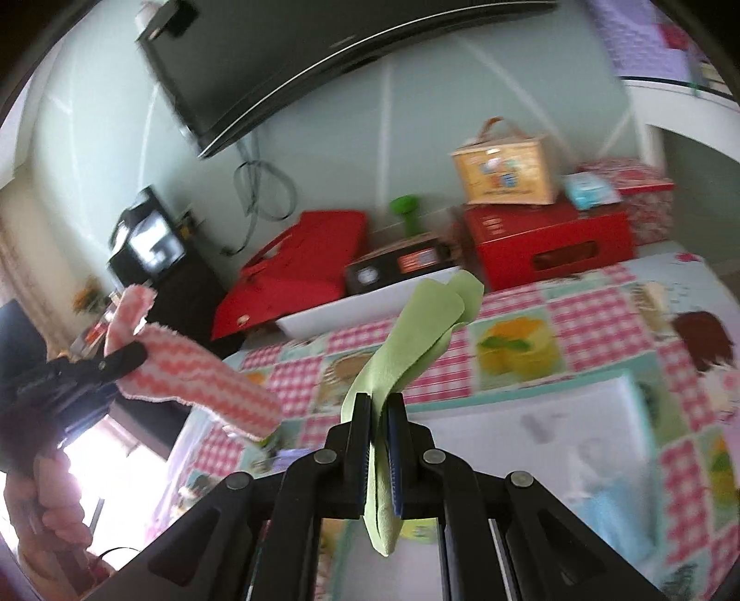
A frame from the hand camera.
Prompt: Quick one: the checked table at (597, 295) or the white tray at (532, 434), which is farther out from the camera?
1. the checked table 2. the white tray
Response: 1. the checked table

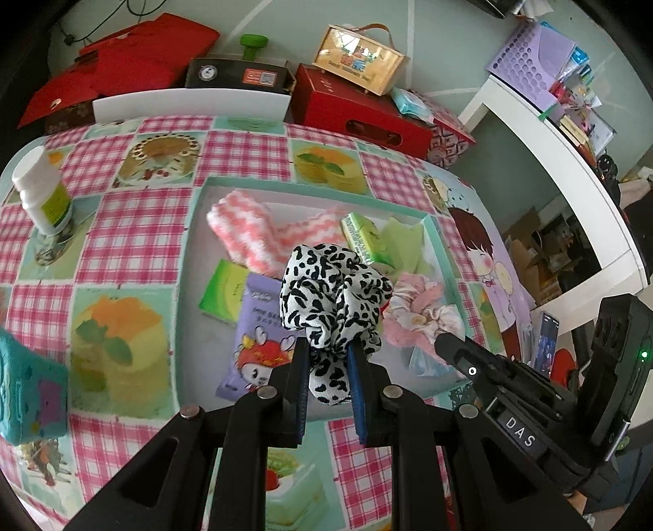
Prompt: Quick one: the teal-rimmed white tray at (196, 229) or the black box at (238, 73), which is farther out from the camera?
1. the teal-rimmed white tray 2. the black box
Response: 2. the black box

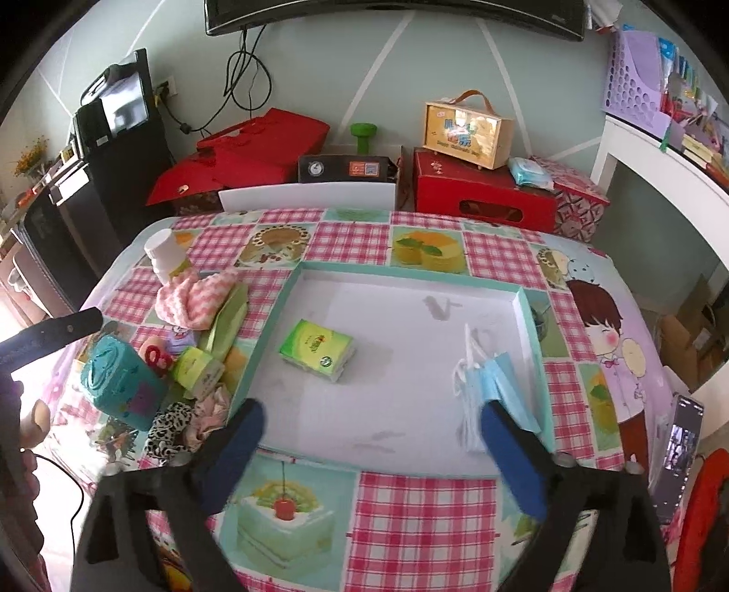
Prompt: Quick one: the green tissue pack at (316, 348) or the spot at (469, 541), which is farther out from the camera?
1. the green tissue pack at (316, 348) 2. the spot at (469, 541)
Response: 1. the green tissue pack at (316, 348)

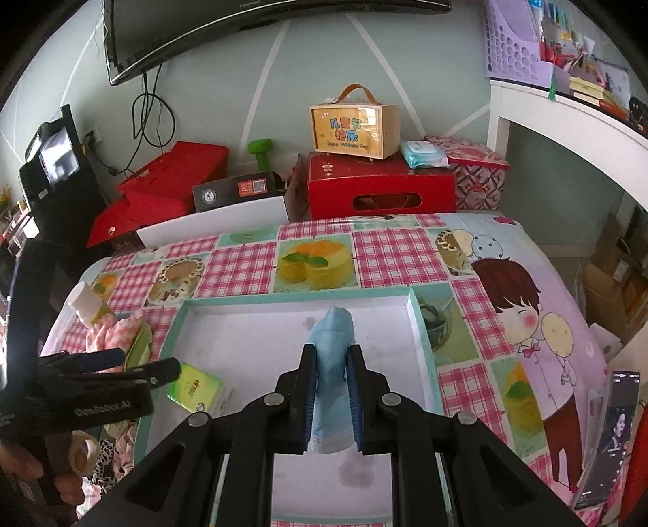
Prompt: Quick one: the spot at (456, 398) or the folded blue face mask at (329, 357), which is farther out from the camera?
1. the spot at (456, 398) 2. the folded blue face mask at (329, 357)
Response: 1. the spot at (456, 398)

